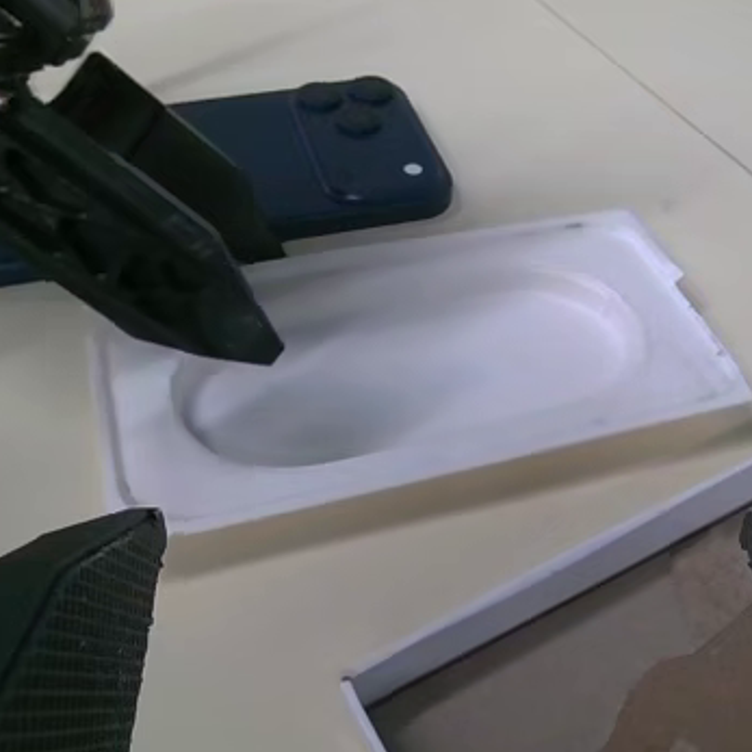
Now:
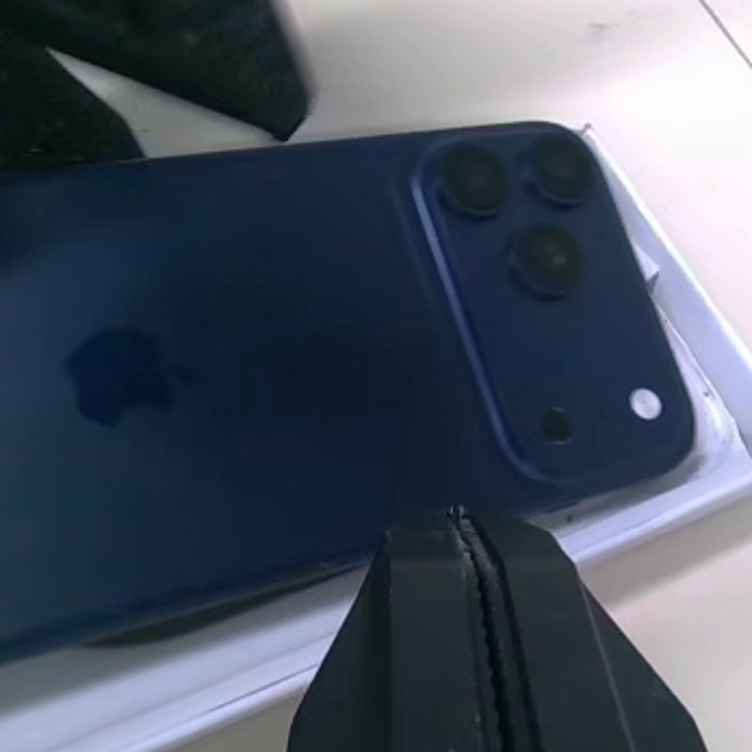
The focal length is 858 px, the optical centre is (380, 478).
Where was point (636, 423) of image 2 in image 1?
moved
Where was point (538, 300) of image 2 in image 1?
moved
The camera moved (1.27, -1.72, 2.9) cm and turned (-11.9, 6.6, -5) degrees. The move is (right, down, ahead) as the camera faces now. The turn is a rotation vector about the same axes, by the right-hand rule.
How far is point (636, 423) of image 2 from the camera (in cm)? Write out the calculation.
Match in image 1: it moved, so can't triangulate
Depth: about 17.0 cm
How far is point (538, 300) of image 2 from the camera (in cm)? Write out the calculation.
Match in image 1: it moved, so can't triangulate
Depth: about 17.0 cm
